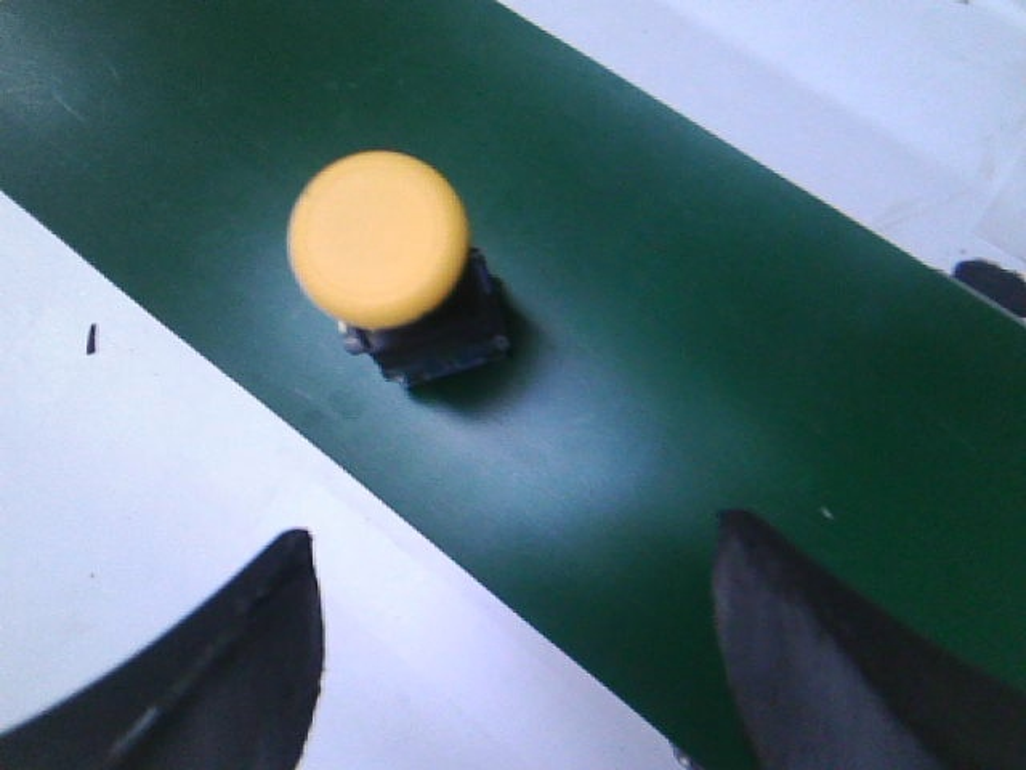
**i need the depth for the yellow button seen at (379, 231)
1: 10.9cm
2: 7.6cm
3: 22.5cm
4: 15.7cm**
4

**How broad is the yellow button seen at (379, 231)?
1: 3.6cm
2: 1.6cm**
1

